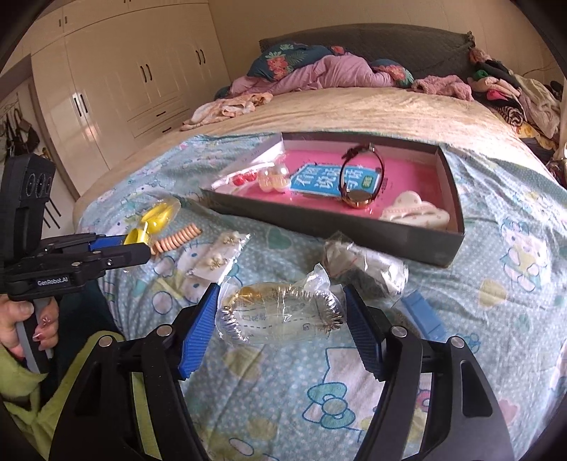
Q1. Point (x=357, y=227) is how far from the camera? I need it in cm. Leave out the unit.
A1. 18.0

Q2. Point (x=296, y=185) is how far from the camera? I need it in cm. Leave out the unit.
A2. 29.8

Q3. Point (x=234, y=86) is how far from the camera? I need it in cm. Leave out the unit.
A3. 123.7

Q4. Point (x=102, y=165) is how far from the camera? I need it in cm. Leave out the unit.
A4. 147.7

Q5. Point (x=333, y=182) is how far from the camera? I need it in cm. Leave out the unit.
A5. 28.5

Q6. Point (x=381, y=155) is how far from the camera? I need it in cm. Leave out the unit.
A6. 32.7

